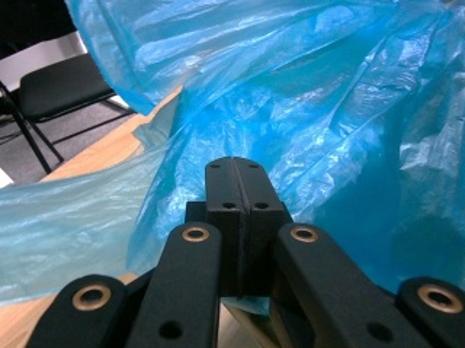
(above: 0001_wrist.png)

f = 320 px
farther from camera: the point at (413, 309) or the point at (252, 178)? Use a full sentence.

Of the point at (413, 309) and the point at (252, 178), the one with the larger depth is the point at (252, 178).

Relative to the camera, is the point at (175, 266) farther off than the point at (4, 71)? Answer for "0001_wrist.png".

Nope.

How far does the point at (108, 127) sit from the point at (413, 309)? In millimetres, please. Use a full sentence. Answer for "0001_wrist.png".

distance from the point at (413, 309) to the point at (108, 127) is roughly 1731 mm

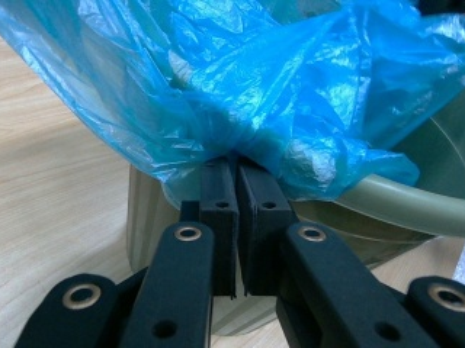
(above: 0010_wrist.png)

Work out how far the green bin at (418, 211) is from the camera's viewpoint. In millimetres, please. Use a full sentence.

The distance between the lens and the green bin at (418, 211) is 105 mm.

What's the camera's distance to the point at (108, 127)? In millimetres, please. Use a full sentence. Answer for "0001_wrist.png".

The point at (108, 127) appears at a camera distance of 1620 mm.

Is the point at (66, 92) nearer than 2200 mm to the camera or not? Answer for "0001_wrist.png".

Yep.

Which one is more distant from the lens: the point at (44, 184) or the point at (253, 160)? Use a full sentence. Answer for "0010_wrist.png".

Of the point at (44, 184) and the point at (253, 160), the one sitting further away is the point at (44, 184).

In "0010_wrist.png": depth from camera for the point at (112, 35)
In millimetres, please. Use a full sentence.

The point at (112, 35) is at a depth of 97 mm.

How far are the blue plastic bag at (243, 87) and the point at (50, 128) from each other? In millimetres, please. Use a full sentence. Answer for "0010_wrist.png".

Measured in 3D, the distance from the blue plastic bag at (243, 87) to the point at (50, 128) is 289 mm.

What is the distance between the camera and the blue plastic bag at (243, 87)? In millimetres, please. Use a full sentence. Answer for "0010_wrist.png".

The estimated depth of the blue plastic bag at (243, 87) from the camera is 104 mm.

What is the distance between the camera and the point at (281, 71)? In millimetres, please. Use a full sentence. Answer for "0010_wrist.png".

The range from the camera to the point at (281, 71) is 114 mm.

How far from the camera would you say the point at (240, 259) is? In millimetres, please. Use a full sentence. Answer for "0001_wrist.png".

Relative to the camera, the point at (240, 259) sits at a depth of 84 mm.

